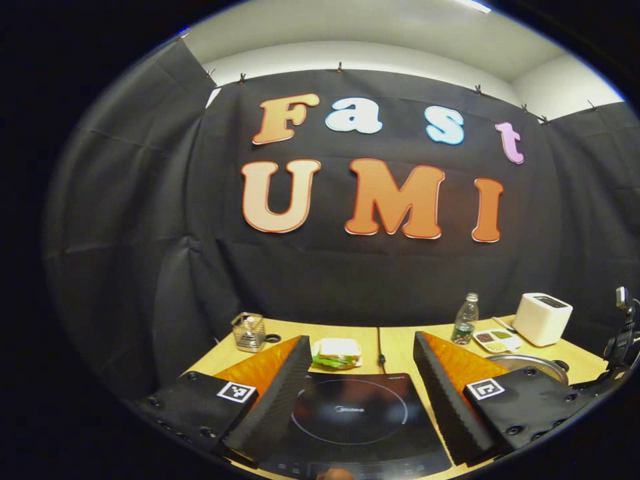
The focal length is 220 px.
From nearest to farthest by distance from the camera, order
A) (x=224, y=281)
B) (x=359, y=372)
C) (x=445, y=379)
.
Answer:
(x=445, y=379) < (x=359, y=372) < (x=224, y=281)

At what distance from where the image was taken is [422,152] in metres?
0.761

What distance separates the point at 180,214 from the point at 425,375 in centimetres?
103.0

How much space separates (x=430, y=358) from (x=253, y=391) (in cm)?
9.6

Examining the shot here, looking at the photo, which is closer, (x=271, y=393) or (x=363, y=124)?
(x=271, y=393)

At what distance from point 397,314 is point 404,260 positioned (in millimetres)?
254

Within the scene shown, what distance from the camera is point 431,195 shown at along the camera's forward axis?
0.744 meters

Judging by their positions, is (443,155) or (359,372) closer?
(359,372)

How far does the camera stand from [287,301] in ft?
2.710

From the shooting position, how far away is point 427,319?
0.747m

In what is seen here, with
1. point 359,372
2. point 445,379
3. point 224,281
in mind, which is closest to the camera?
point 445,379

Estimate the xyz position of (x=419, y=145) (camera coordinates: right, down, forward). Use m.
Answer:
(0.408, -0.470, 0.764)

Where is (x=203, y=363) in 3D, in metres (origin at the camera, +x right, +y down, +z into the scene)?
(-0.335, 0.364, 0.416)

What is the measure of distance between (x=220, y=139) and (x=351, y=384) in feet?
3.988

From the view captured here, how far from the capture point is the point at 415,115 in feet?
2.544

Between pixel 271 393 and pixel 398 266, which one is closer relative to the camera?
pixel 271 393

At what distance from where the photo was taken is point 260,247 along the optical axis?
0.842 metres

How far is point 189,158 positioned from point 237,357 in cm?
97.3

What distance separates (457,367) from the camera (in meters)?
0.075

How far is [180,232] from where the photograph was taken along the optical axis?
0.812m

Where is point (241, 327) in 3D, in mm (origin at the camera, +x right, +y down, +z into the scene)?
(-236, 278, 535)

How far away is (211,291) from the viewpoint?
0.872 m

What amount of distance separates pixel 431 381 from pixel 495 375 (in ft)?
0.120
